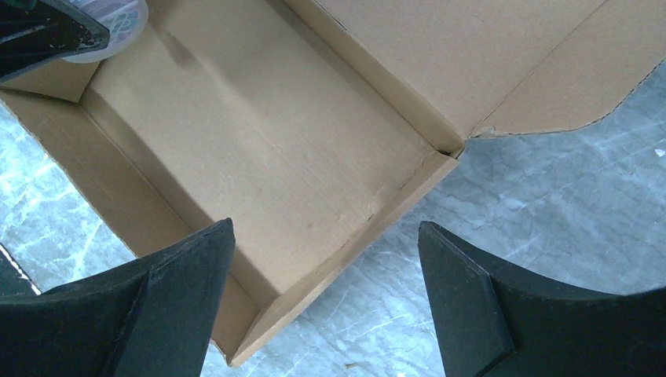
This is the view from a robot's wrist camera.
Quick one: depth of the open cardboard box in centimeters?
Seen from the camera, the open cardboard box lies at a depth of 24.6 centimetres.
